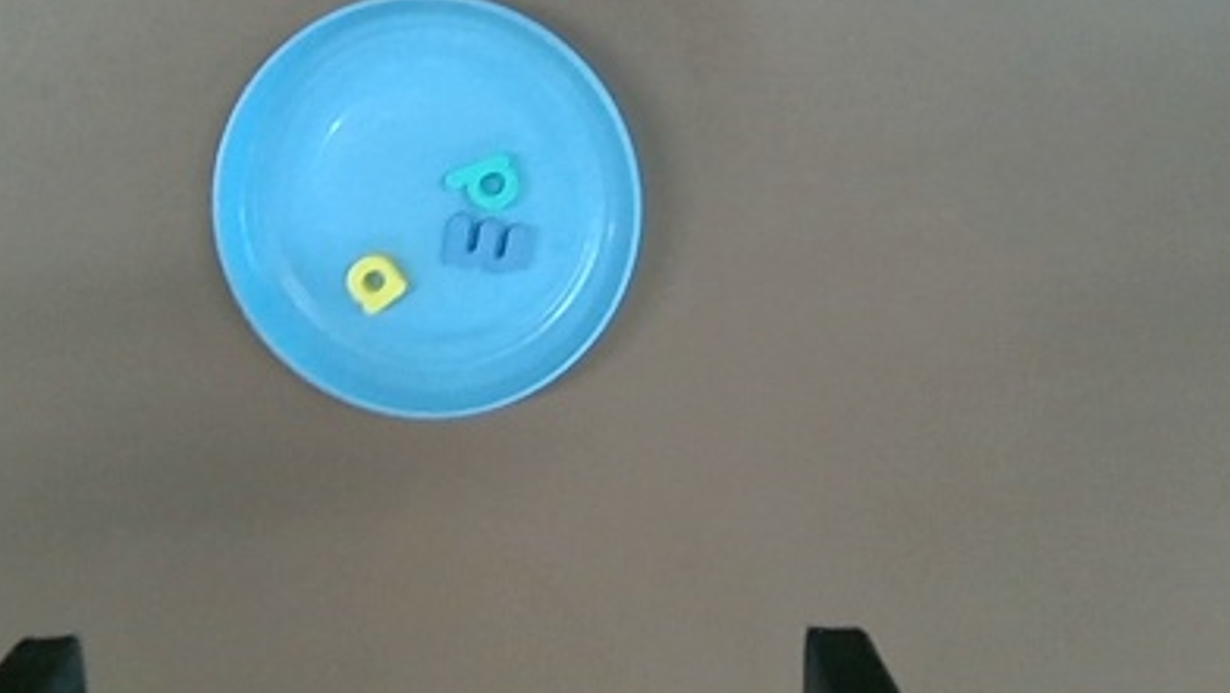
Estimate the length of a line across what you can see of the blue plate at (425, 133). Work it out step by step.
Physical size ≈ 19.7 cm
Edges: (214, 205), (641, 205)
Apparent size = 641 - 214 = 427 px
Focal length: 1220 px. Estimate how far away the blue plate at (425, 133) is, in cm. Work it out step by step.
Depth = focal length × physical size / apparent size = 1220 × 19.7 / 427 = 56.3 cm
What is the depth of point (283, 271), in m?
0.579
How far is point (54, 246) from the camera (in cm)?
59.5
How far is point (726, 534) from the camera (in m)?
0.599
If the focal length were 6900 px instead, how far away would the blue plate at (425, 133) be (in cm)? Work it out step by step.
Depth = focal length × physical size / apparent size = 6900 × 19.7 / 427 = 318.3 cm
